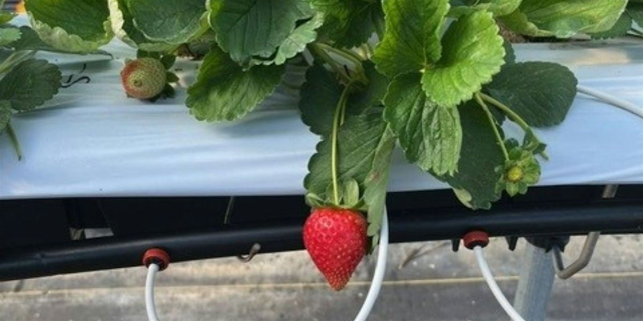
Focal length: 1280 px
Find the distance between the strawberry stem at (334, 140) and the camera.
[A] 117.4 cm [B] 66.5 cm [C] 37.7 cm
[B] 66.5 cm

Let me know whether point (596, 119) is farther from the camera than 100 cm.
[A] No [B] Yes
[A] No

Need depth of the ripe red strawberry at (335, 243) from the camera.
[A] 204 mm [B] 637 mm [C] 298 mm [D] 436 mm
[B] 637 mm

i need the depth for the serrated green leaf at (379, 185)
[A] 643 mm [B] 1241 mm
[A] 643 mm

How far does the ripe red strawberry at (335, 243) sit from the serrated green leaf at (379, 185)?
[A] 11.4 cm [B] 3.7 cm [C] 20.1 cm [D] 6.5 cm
[B] 3.7 cm

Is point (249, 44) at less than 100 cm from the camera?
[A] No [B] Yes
[B] Yes

